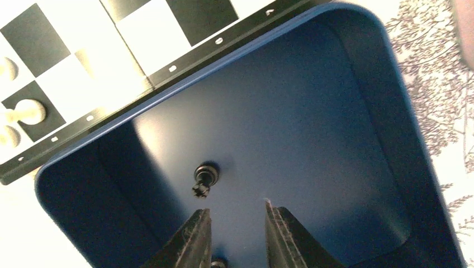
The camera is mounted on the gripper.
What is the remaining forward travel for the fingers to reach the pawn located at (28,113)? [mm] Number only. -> 67
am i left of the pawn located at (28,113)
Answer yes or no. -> no
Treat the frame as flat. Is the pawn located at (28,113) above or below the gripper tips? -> above
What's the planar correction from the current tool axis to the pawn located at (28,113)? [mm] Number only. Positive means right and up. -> [-137, 20]
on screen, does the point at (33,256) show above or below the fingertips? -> below
